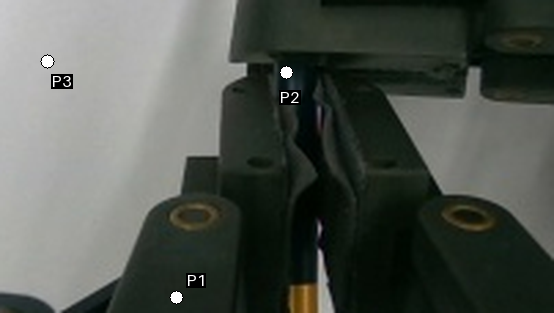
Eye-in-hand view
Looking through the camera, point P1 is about 2.4 in away.
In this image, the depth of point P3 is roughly 6.1 in.
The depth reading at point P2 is 3.8 in.
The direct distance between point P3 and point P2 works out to 3.4 in.
